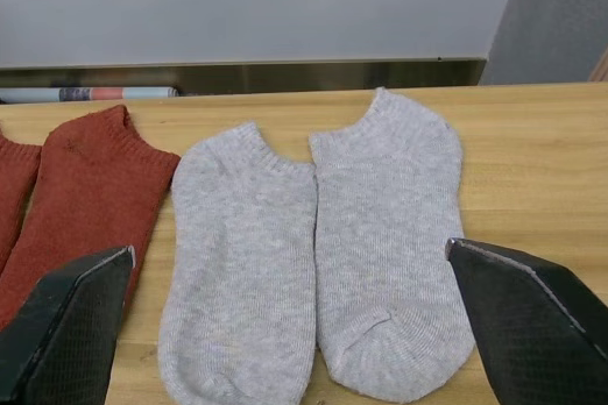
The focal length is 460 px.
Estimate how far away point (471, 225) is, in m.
0.257
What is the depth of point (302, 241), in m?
0.258
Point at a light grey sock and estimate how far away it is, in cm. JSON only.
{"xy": [237, 341], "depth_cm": 22.2}
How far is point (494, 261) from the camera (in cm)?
8.5
